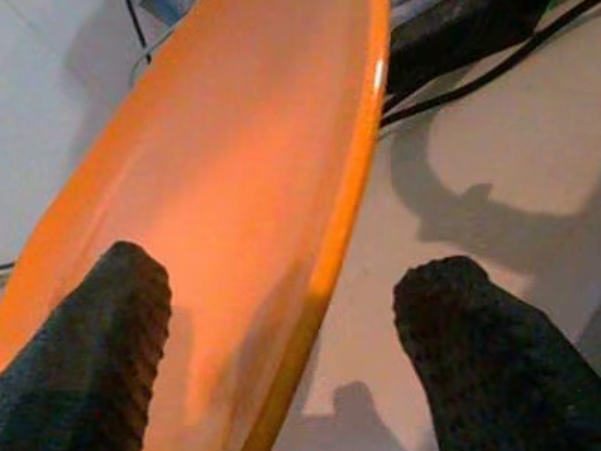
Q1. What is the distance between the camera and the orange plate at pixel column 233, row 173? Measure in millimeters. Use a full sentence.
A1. Along the camera's viewing axis, the orange plate at pixel column 233, row 173 is 169 millimeters out.

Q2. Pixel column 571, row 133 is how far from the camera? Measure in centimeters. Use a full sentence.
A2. The depth of pixel column 571, row 133 is 28.9 centimeters.

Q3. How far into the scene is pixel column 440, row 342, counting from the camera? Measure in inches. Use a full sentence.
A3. From where the picture was taken, pixel column 440, row 342 is about 3.6 inches away.

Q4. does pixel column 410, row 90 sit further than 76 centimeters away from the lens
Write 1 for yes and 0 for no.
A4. 0

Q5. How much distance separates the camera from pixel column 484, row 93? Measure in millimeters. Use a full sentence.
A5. Looking through the camera, pixel column 484, row 93 is about 375 millimeters away.

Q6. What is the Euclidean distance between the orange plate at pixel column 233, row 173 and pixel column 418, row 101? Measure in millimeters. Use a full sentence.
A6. Between the orange plate at pixel column 233, row 173 and pixel column 418, row 101, the distance is 291 millimeters.

